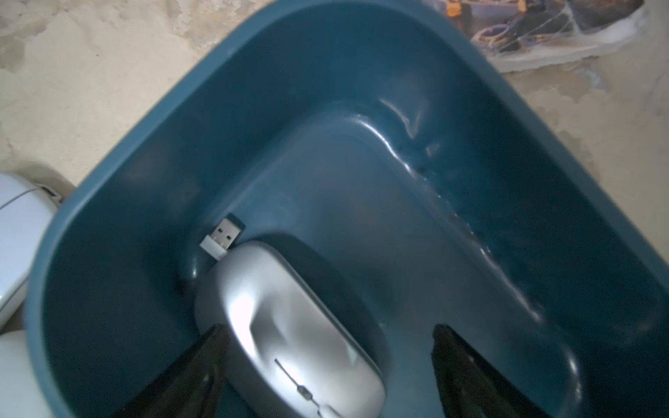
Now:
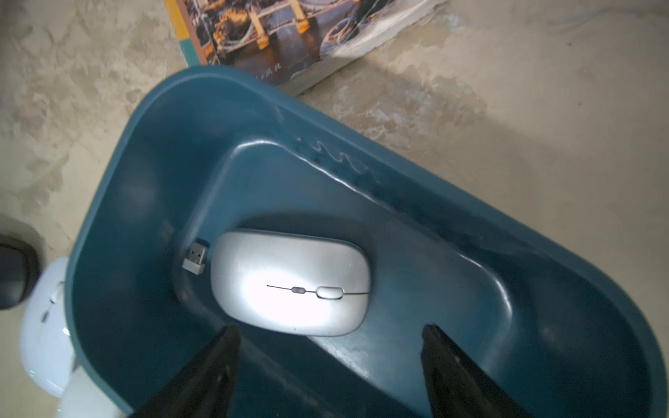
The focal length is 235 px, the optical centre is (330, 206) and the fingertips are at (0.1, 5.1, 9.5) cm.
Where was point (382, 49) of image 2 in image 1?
[518, 77]
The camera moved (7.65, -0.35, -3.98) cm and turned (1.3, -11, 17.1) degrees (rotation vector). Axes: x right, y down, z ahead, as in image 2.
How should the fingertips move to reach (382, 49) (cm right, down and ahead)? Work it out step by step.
Match in image 1: (518, 77)
Lens distortion: small
Without the rotation = (518, 77) rotated by (-1.3, 11, -17.1) degrees = (543, -3)
Shift in x = 543 − 382 = 161 px
Pixels from centre = 543 − 330 = 213 px
Depth = (focal length × move right − pixels from centre × move ahead) / shift = (235 × 7.65 − 213 × (-3.98)) / 161 = (1797.75 − (-847.74)) / 161 = 2645.49 / 161 = 16.4 cm
Right of the camera ≈ 3.6 cm
Down from the camera ≈ -10.2 cm
From the fingertips = (right, down, depth) − fingertips = (3.6, -10.2, 16.4) − (0.1, 5.1, 9.5) = (3.5, -15.3, 6.9) cm
If I closed now, would that point be between the fingertips? no
